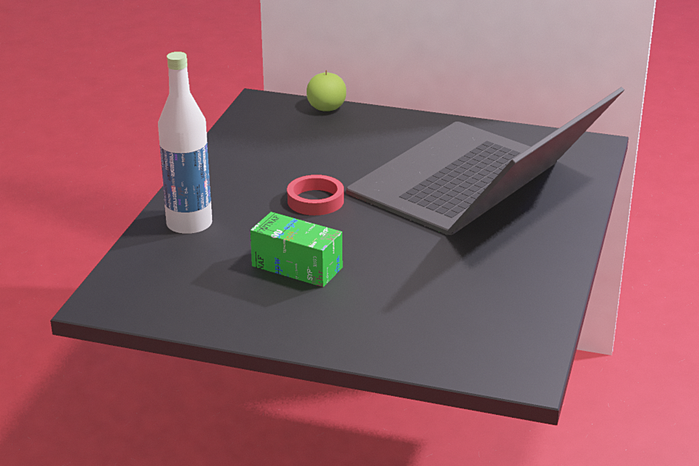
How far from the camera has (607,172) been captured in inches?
94.38

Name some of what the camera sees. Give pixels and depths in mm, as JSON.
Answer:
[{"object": "box", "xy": [296, 249], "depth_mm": 2078}, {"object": "bottle", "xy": [183, 154], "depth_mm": 2150}]

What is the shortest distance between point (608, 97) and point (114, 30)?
2.586 metres

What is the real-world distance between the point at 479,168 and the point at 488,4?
403 mm

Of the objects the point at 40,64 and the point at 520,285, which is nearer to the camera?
the point at 520,285

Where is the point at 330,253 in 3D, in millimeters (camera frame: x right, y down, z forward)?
(-30, 31, 2081)

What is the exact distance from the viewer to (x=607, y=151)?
246.7 cm

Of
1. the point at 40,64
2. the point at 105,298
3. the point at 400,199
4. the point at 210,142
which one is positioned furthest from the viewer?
the point at 40,64

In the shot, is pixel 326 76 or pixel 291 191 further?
pixel 326 76

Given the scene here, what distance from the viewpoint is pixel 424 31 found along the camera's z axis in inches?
105.61

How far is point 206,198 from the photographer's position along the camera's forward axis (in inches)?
87.19

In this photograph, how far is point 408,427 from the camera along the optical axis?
8.988ft

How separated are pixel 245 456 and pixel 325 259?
0.738 metres

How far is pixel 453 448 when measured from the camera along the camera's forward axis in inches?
105.66

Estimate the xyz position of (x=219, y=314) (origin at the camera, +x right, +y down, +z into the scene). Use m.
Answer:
(-0.195, 0.123, 2.027)

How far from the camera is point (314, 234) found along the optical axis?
2094mm

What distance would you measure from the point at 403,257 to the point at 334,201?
0.184 metres

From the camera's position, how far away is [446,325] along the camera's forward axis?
200.3 centimetres
